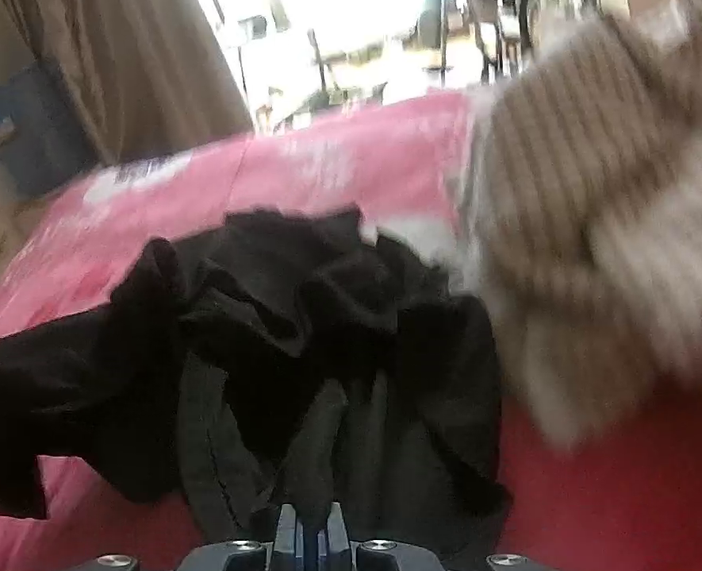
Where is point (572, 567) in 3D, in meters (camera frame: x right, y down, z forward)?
(0.101, 0.121, 0.228)

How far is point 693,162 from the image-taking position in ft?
1.017

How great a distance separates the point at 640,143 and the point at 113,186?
2.513 ft

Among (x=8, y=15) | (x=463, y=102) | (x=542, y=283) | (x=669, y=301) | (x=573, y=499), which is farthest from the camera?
(x=8, y=15)

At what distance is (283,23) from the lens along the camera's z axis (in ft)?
6.610

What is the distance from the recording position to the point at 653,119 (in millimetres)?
353

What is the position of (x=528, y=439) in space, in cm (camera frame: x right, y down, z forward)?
(9.5, 7.9, 29.6)

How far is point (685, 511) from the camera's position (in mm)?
230

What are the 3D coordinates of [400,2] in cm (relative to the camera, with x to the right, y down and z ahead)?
(24.1, -128.7, 245.6)

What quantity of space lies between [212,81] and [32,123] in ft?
1.754

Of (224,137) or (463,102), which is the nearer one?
(463,102)

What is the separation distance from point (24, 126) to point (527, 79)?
5.091ft

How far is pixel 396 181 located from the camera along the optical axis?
1.962 feet

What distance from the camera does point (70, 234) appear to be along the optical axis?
77.0 cm

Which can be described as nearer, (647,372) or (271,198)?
(647,372)

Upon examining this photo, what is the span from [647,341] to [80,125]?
5.693 feet

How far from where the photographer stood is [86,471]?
0.369 meters

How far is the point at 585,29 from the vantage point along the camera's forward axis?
39.6cm

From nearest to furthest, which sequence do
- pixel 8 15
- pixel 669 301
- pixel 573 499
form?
1. pixel 669 301
2. pixel 573 499
3. pixel 8 15

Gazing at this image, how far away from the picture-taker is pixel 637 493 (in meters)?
0.248

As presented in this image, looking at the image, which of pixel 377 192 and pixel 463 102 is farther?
pixel 463 102

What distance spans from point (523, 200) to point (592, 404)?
12.0 cm

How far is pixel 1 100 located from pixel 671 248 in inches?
67.24
